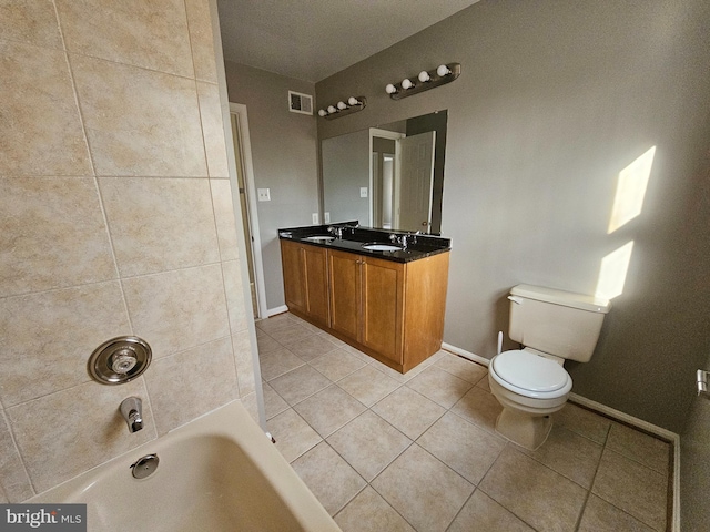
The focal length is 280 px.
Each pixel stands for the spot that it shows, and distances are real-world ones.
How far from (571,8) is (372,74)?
1384 mm

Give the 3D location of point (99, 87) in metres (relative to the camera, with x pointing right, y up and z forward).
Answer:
(-0.67, 0.47, 0.73)

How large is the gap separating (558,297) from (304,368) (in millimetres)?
1768

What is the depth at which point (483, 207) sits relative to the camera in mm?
1935

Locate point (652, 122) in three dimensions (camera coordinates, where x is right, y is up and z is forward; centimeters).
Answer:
(141, 68, 131)

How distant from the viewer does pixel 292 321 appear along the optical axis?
2.98 meters

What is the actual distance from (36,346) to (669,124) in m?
2.51

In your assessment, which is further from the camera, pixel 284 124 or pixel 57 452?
pixel 284 124

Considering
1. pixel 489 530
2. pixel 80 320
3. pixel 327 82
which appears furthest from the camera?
pixel 327 82

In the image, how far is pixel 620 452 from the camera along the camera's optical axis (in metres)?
1.41

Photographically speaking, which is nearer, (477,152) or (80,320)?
(80,320)

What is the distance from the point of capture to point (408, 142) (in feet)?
7.39

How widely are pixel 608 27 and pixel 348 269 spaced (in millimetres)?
1970

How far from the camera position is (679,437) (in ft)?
4.67

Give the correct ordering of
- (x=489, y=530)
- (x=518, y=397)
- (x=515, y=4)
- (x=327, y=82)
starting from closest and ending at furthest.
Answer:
1. (x=489, y=530)
2. (x=518, y=397)
3. (x=515, y=4)
4. (x=327, y=82)

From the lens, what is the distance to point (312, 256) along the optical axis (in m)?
2.61

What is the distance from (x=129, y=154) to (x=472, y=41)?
6.68 feet

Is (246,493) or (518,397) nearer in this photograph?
(246,493)

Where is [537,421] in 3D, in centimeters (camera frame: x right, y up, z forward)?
(96, -82, 146)

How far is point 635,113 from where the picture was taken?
1.35m

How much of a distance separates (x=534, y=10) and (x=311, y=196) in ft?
7.46

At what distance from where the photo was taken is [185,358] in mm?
989

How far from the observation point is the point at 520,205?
177 centimetres
